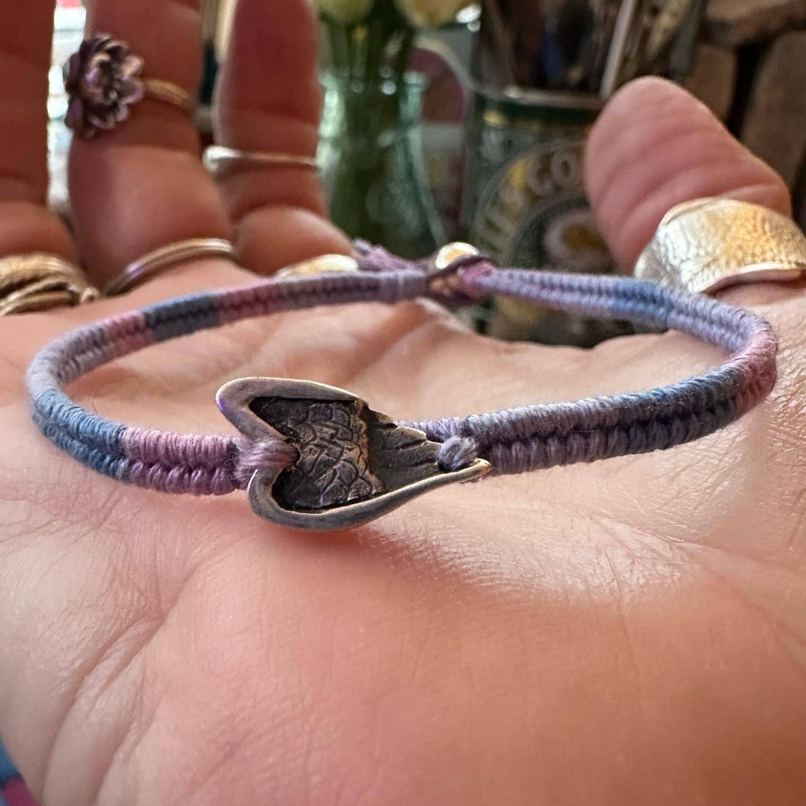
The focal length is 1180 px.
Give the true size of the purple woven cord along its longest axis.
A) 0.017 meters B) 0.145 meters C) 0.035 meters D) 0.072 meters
D
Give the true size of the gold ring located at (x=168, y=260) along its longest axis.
0.018 meters
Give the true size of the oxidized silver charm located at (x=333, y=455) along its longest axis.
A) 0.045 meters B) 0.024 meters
B
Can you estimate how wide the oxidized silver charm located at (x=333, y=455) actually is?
0.012 meters
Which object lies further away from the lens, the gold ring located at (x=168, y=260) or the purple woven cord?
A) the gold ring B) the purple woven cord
A
